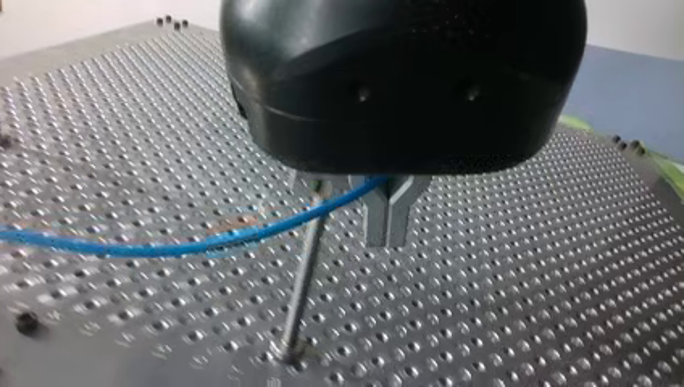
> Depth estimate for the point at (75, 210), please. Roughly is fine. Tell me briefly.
338 mm, roughly.
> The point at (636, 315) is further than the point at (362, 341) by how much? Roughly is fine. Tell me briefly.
Roughly 85 mm.
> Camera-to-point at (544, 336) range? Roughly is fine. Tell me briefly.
329 mm.
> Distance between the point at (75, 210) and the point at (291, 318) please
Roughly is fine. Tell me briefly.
Looks like 186 mm.
